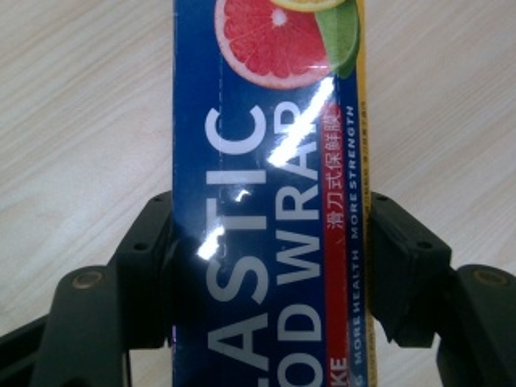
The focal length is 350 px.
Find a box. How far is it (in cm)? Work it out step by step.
Location: (270, 186)
Endpoints: (173, 193), (366, 193)
Size in pixels = 366 − 173 = 193 px
Actual size ≈ 4.1 cm
Distance from the camera = focal length × actual size ÷ size in pixels = 350 × 4.1 ÷ 193 = 7.4 cm
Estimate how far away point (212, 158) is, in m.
0.073
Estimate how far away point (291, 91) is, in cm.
7.4
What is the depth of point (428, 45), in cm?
19.2
